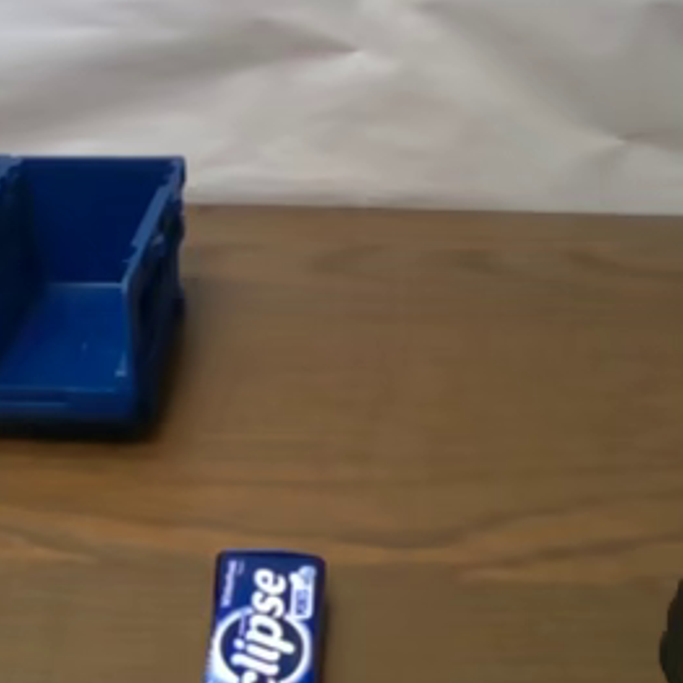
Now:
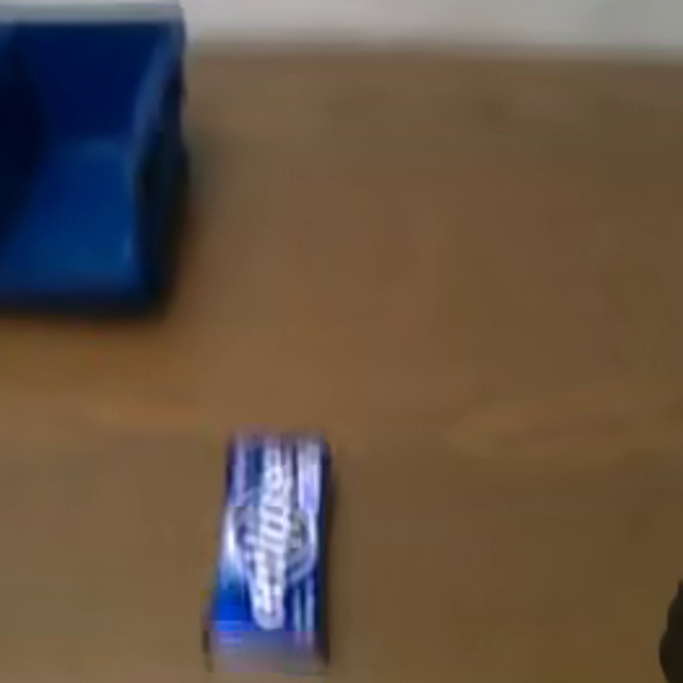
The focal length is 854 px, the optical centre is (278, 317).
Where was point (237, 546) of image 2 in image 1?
[225, 663]
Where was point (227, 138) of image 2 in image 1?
[223, 281]
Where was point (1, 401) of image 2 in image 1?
out of view
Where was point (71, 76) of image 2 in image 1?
[75, 216]
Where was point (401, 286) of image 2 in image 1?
[395, 416]
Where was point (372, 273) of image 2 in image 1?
[366, 404]
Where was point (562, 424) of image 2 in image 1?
[566, 550]
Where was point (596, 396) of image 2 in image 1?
[599, 522]
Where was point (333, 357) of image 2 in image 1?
[327, 481]
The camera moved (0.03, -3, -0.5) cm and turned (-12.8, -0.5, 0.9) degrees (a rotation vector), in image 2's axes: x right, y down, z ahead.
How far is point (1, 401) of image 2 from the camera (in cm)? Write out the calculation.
Match in image 1: out of view, so can't triangulate
Depth by eye ~ 35.5 cm
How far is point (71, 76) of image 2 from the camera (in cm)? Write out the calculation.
Match in image 1: (75, 216)
Lens distortion: small
Without the rotation = (75, 216) rotated by (12.8, 0.5, -0.9) degrees = (69, 18)
Shift in y = 18 - 76 = -58 px
Pixels from centre = 18 - 317 = -299 px
Depth = (focal length * move down - pixels from centre * move ahead) / shift = (854 * (-3) - (-299) * (-0.5)) / (-58) = (-2562 - 149.5) / (-58) = -2711.5 / (-58) = 46.8 cm
